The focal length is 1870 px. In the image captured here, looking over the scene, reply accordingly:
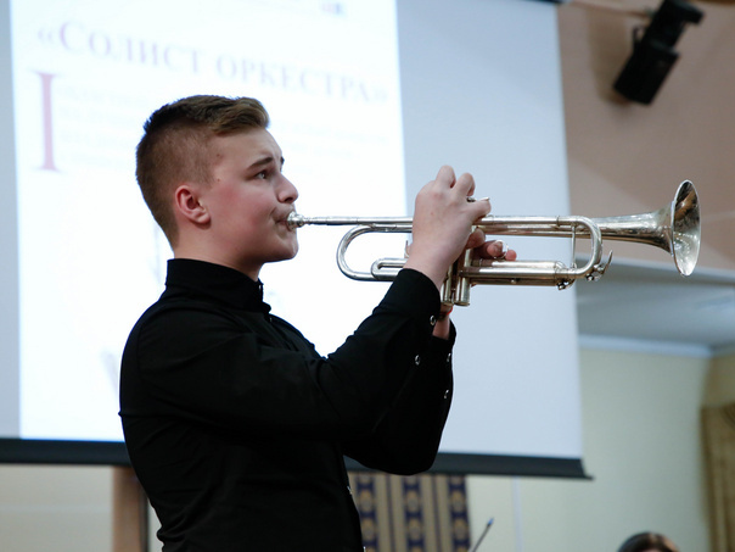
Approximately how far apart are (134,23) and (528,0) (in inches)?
107

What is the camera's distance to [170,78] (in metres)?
6.19

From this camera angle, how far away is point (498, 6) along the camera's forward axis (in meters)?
8.18

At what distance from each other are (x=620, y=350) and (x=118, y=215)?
8.84 m

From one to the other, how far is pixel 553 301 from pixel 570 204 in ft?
5.46

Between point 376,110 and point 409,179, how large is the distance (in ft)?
0.95

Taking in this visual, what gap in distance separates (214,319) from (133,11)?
3697mm

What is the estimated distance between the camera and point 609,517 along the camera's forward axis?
43.8 ft

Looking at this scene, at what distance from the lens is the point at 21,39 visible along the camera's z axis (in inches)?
227

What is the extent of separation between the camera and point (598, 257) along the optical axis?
126 inches

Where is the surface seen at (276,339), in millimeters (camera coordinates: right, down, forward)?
(-140, 98, 2896)

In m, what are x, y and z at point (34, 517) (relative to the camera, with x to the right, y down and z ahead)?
(-1.22, 0.88, 6.83)

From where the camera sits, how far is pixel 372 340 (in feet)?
8.18

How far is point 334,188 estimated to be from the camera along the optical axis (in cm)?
658

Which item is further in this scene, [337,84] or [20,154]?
[337,84]

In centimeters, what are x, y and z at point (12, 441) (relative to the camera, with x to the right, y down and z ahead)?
(-104, 48, 547)

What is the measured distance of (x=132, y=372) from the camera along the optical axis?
8.73ft

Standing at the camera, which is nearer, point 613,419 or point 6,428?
point 6,428

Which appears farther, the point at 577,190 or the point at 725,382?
the point at 725,382

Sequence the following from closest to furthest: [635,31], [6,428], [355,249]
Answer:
1. [6,428]
2. [355,249]
3. [635,31]

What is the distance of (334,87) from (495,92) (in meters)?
1.34

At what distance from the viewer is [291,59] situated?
669cm

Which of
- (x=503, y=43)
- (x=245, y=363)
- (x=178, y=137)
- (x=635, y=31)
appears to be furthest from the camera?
(x=635, y=31)
